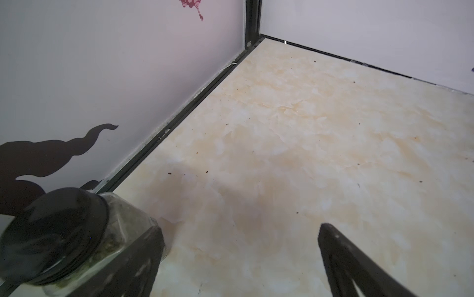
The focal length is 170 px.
The gripper's vertical error to the black-lidded jar @ x=64, y=231, expressed in its own frame, is 0.5 inches up.
The left/right gap between the gripper fingers and the black-lidded jar @ x=64, y=231 measures 3.4 inches to the left.
